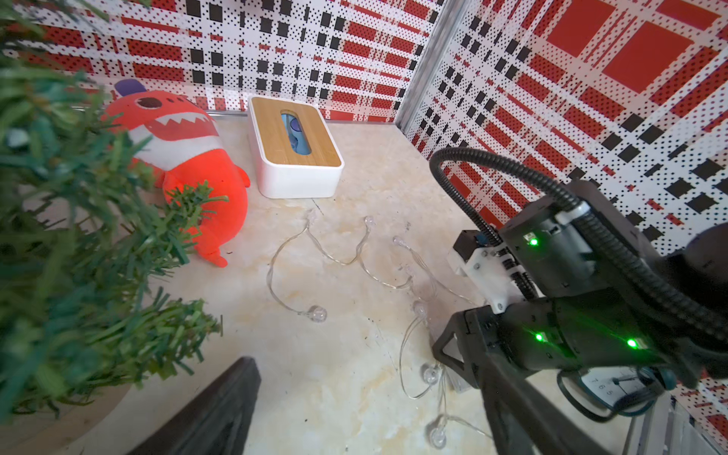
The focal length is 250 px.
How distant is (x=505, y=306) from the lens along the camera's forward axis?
0.830 ft

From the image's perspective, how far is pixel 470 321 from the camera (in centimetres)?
24.7

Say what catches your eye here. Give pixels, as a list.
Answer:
- string light [346,262]

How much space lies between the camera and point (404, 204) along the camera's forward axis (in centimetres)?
50.3

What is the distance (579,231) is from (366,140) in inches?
19.81

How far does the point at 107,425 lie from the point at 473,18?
819 mm

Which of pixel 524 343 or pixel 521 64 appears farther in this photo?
pixel 521 64

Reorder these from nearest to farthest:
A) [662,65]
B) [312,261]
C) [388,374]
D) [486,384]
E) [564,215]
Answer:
[486,384] → [564,215] → [388,374] → [312,261] → [662,65]

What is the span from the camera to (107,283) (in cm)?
11.5

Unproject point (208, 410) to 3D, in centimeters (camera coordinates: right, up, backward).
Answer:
(-4.5, -4.9, -7.2)

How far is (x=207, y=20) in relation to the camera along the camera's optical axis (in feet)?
1.356

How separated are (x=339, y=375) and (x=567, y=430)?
248 millimetres

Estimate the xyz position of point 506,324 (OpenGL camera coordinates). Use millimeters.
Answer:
(130, -88, -240)

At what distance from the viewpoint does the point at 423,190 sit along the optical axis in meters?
0.559

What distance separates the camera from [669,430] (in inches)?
15.20

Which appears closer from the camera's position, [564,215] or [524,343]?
[564,215]

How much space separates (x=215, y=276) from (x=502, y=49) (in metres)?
0.660

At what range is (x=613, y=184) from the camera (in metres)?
0.445
